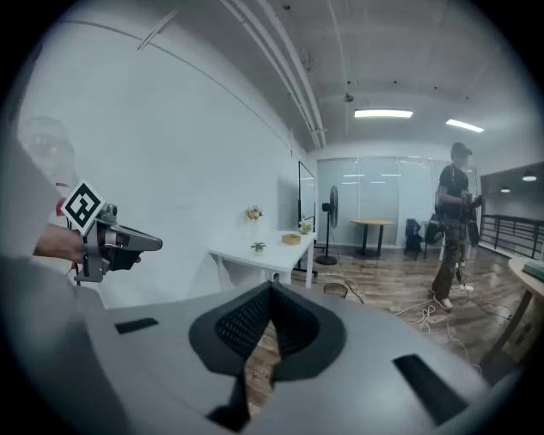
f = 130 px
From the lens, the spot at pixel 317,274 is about 177 centimeters away.
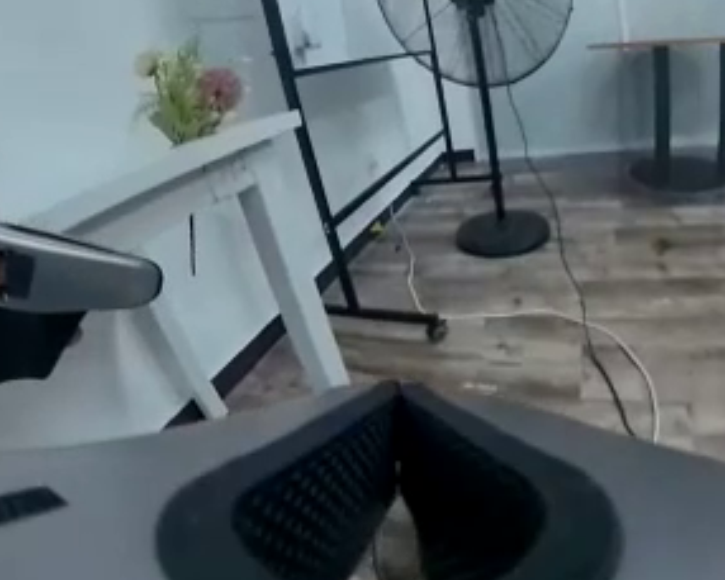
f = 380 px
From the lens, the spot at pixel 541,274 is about 128 centimeters away.
